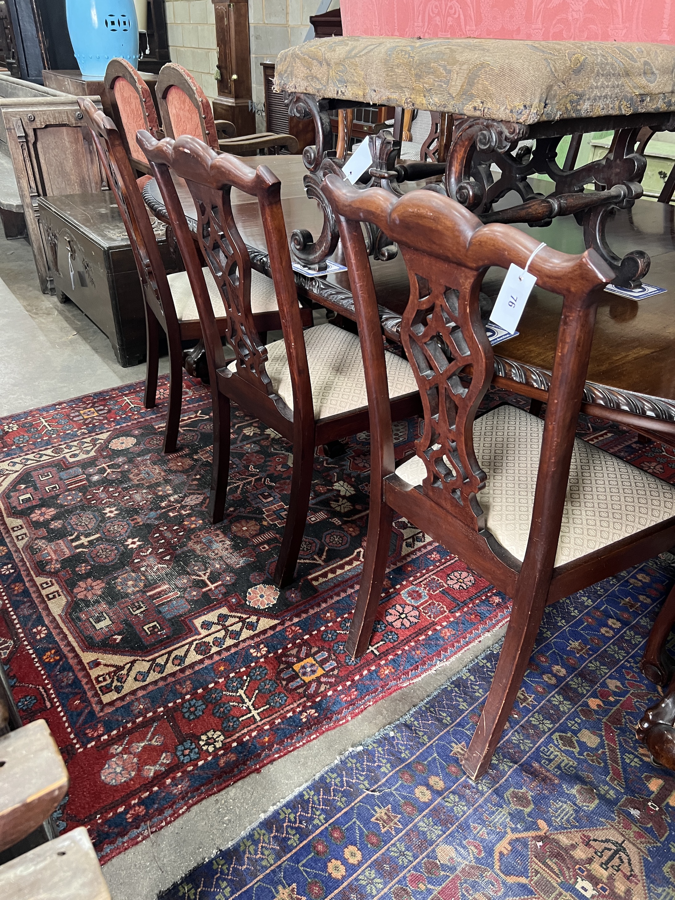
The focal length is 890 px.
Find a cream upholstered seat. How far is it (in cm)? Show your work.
Position in the image: (334, 372)
Edge pixels: (231, 362), (415, 381)
Apparent size = sqrt((415 - 231)**2 + (381 - 362)**2) = 185 px
Actual size ~ 41.7 cm
Distance = focal length * actual size / apparent size = 890 * 41.7 / 185 = 200.6 cm
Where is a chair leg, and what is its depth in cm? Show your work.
Position in the image: (507, 677)
Edge pixels: (473, 778), (545, 579)
Apparent size = sqrt((545 - 473)**2 + (778 - 579)**2) = 212 px
Actual size ~ 37.0 cm
Distance = focal length * actual size / apparent size = 890 * 37.0 / 212 = 155.3 cm
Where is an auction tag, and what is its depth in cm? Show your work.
Position in the image: (514, 295)
Edge pixels: (501, 326), (540, 244)
Apparent size = sqrt((540 - 501)**2 + (326 - 244)**2) = 91 px
Actual size ~ 12.8 cm
Distance = focal length * actual size / apparent size = 890 * 12.8 / 91 = 125.2 cm
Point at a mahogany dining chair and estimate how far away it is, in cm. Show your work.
Position in the image: (278, 369)
Edge pixels: (184, 135), (292, 578)
Apparent size = sqrt((292 - 184)**2 + (578 - 135)**2) = 456 px
Actual size ~ 99.1 cm
Distance = focal length * actual size / apparent size = 890 * 99.1 / 456 = 193.4 cm
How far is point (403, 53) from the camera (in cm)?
166.4
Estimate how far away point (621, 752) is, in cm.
170.4
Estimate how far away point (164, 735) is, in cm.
173.1
